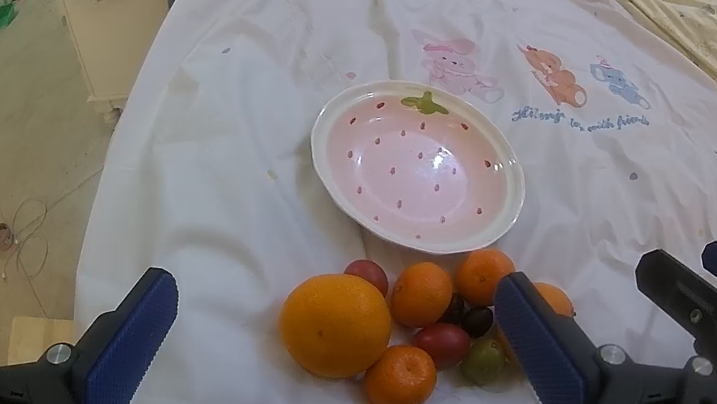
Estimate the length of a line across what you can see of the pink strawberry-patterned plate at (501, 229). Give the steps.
Actual size ≈ 20.0 cm
Opposite edges: (313, 125), (521, 209)
Size in pixels = √((521 − 313)² + (209 − 125)²) = 224 px
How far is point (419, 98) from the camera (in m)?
0.39
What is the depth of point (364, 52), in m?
0.45
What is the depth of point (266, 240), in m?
0.25
